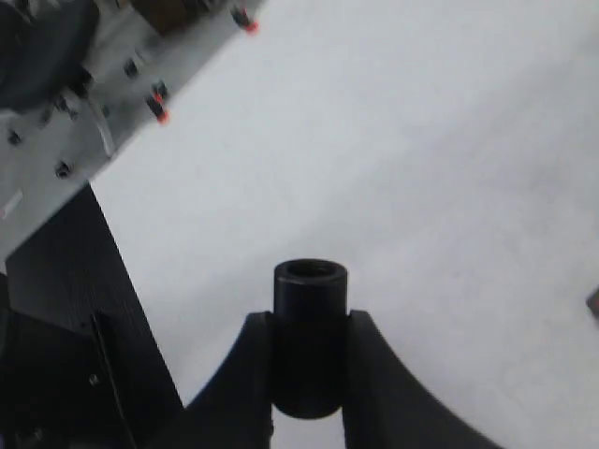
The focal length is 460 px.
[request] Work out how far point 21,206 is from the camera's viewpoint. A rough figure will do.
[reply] It's roughly 1.90 m from the lens.
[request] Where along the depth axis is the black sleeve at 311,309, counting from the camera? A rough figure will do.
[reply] It's 0.10 m away.
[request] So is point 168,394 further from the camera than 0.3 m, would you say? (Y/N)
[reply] Y
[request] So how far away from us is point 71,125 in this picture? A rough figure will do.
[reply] Depth: 2.02 m.
